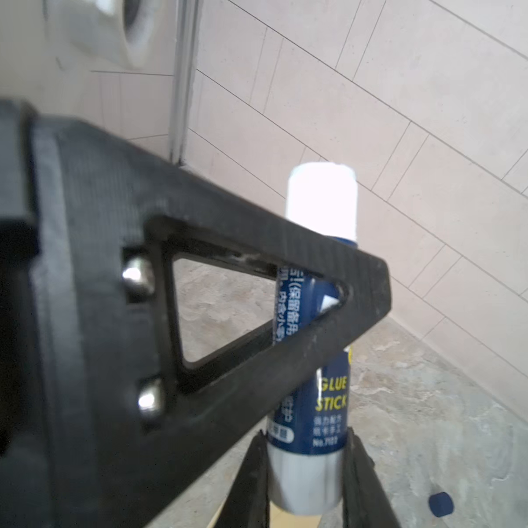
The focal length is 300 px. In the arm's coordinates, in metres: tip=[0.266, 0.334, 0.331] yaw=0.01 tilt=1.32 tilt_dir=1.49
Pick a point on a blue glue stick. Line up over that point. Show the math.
Blue glue stick: at (330, 397)
Where the gripper would land: (304, 454)
Offset right in the picture ≈ -0.001 m
Offset up in the picture ≈ 0.005 m
Picture right, in the arm's axes = (cos(yaw), sin(yaw)) = (cos(0.01), sin(0.01)) = (1.000, 0.010)
Picture up, in the arm's axes = (-sin(yaw), cos(yaw)) = (-0.010, 1.000)
Move = offset right × picture right + offset up × picture up = -0.001 × (1.000, 0.010) + 0.005 × (-0.010, 1.000) = (-0.001, 0.005) m
Target = tip + move = (0.266, 0.334) + (-0.001, 0.005) = (0.265, 0.339) m
Length of the move = √((-0.001)² + 0.005²) = 0.005 m
Lined up to begin with (within 0.02 m)? 0.005 < 0.02, so yes
